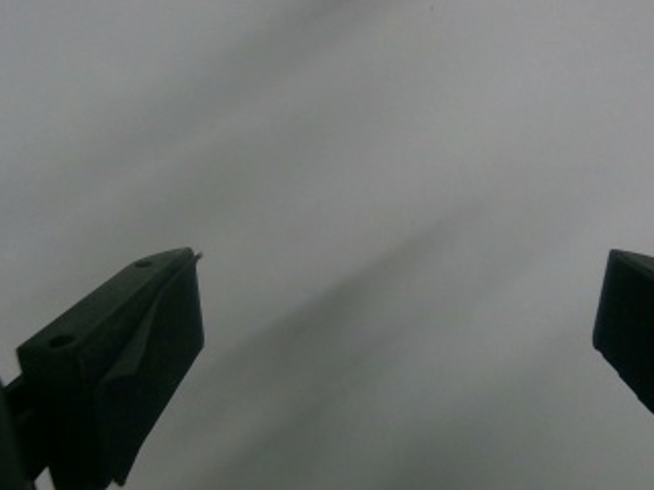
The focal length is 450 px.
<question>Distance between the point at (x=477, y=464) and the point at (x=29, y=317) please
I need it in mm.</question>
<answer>around 149 millimeters</answer>
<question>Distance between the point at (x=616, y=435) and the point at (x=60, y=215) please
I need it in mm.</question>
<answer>around 196 millimeters</answer>
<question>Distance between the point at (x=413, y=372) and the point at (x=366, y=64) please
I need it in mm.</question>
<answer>around 104 millimeters</answer>
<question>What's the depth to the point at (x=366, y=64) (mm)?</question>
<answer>around 148 millimeters</answer>
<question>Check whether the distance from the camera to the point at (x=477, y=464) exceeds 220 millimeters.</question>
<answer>no</answer>
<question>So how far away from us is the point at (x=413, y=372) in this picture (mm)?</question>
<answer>around 144 millimeters</answer>
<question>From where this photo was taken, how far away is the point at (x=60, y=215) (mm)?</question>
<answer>around 143 millimeters</answer>
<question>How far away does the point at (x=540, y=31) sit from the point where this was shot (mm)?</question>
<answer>around 150 millimeters</answer>
